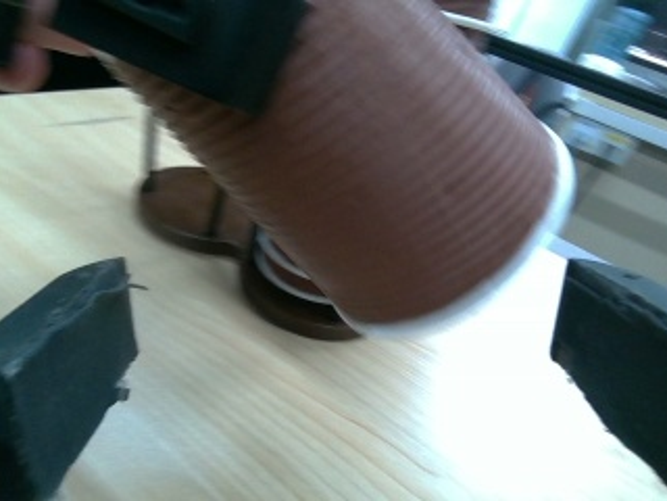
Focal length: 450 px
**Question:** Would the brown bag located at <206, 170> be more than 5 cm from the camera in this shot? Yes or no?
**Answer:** I'd need a view that shows the brown bag, and this one doesn't.

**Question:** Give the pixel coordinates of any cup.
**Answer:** <386, 178>

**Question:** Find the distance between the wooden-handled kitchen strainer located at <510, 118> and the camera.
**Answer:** I don't see the wooden-handled kitchen strainer anywhere in the frame.

